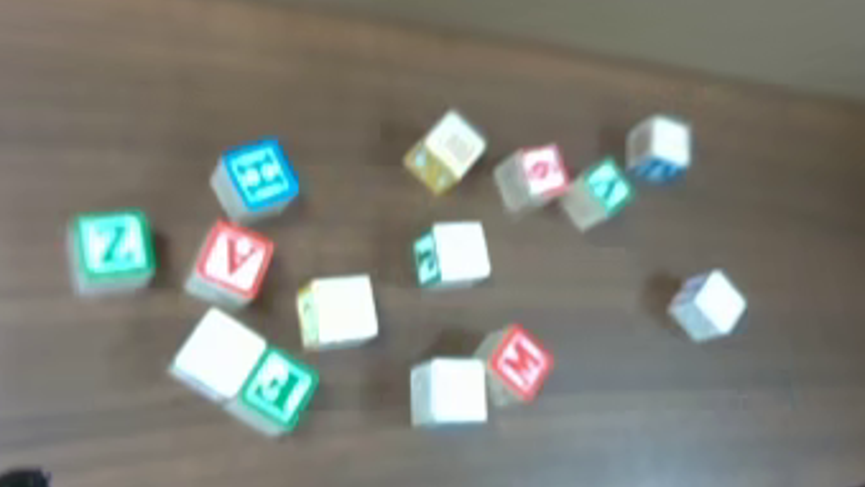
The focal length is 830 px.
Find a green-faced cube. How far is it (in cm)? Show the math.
Pixel: (113, 251)
Endpoints: (69, 257), (152, 247)
Span in the image = √((152 − 69)² + (257 − 247)²) = 84 px
Actual span ≈ 3.6 cm
Distance = focal length × actual span ÷ span in the image = 830 × 3.6 ÷ 84 = 35.6 cm
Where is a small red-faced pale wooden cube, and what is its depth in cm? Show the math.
Pixel: (516, 355)
Endpoints: (505, 330), (529, 400)
Span in the image = √((529 − 505)² + (400 − 330)²) = 74 px
Actual span ≈ 4.0 cm
Distance = focal length × actual span ÷ span in the image = 830 × 4.0 ÷ 74 = 44.9 cm
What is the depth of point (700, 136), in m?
0.606
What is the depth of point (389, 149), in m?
0.488
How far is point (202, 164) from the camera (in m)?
0.435
